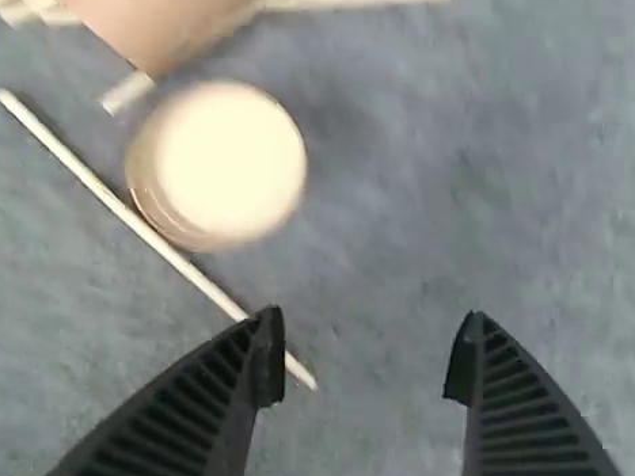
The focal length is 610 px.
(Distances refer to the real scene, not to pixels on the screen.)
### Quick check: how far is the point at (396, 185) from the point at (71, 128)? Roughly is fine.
15 centimeters

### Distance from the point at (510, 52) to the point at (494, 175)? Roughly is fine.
6 centimeters

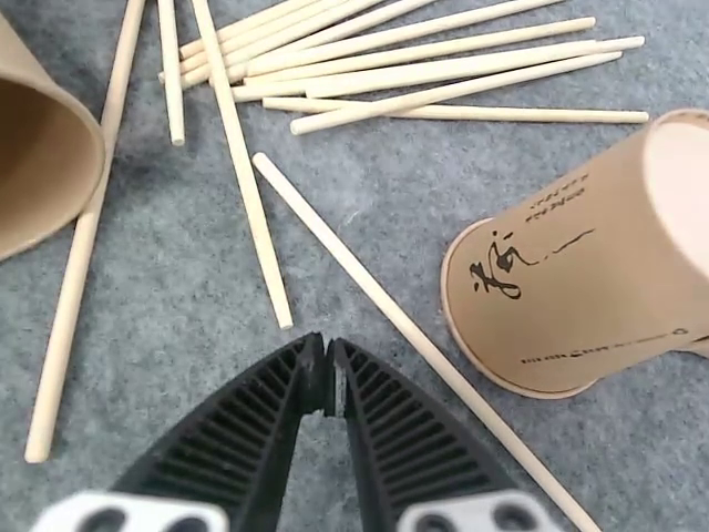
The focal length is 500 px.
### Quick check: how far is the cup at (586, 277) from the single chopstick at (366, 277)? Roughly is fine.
7 centimeters

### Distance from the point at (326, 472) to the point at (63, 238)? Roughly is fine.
11 centimeters

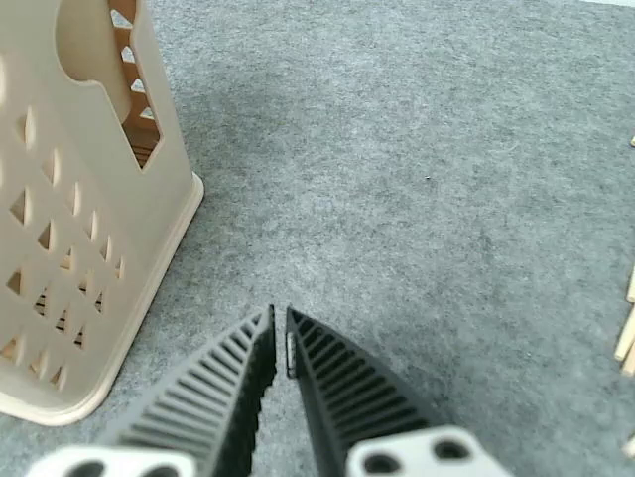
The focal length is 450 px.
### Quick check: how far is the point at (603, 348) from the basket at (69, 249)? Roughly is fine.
22 centimeters

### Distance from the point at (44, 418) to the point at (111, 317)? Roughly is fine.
4 centimeters

